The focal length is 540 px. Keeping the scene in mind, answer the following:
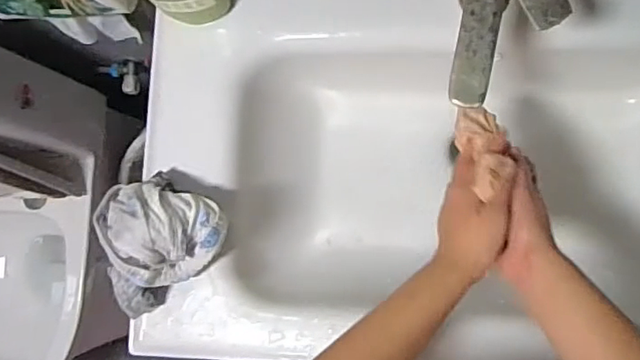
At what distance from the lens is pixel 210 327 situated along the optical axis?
2.119 feet

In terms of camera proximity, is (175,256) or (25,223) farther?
(25,223)

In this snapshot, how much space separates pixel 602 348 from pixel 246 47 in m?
0.540

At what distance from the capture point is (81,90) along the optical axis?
3.615 ft

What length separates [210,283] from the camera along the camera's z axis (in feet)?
2.143

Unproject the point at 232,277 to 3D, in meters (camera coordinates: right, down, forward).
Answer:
(-0.105, 0.119, 0.665)

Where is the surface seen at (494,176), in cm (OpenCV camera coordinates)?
(15.9, -0.3, 47.7)

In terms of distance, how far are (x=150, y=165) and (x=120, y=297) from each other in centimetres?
16.0

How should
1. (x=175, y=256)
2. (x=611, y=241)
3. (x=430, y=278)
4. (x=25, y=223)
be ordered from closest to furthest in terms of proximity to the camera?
(x=430, y=278)
(x=175, y=256)
(x=611, y=241)
(x=25, y=223)

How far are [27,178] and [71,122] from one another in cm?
14.4

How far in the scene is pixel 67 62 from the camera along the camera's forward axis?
3.504 feet

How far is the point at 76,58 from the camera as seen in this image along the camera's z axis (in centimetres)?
108.4

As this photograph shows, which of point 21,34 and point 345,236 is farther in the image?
point 21,34

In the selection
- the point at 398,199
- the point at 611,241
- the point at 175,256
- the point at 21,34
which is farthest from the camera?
the point at 21,34

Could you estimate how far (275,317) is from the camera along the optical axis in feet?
2.111

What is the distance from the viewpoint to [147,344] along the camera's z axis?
650 mm

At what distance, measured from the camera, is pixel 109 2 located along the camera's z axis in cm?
66.8

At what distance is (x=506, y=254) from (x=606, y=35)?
0.365m

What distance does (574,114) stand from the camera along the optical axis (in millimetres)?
700

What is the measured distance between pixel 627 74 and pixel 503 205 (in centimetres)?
33.4

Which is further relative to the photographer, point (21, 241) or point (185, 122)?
point (21, 241)

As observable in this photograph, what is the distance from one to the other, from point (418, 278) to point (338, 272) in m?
0.296

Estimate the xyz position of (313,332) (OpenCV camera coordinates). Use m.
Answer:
(-0.006, 0.177, 0.627)
